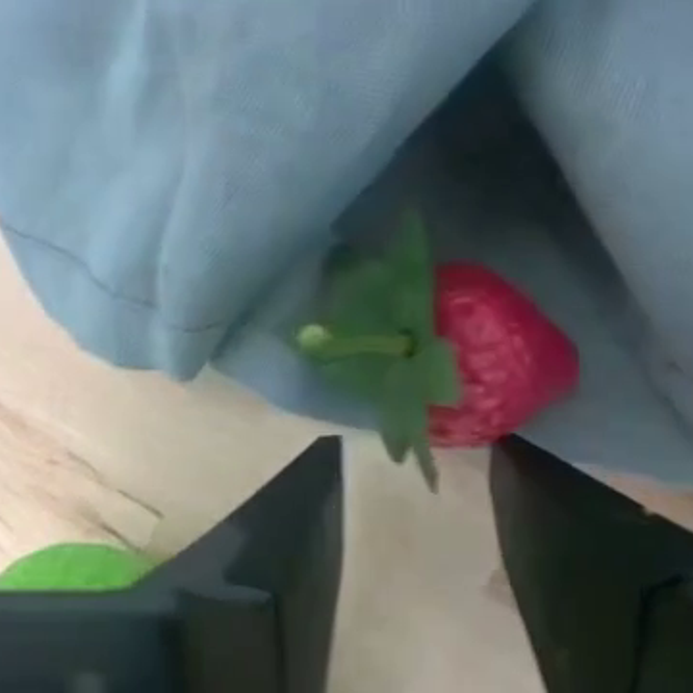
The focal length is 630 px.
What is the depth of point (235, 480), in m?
0.139
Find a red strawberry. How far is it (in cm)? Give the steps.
Pixel: (489, 357)
Endpoints: (366, 258), (507, 431)
Size in the image = √((507 − 366)² + (431 − 258)²) = 223 px
Actual size ≈ 3.5 cm
Distance from the camera = focal length × actual size ÷ size in the image = 630 × 3.5 ÷ 223 = 9.9 cm
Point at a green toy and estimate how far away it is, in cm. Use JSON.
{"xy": [79, 564], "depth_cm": 12.1}
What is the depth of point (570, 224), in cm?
11.7
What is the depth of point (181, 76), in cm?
9.2
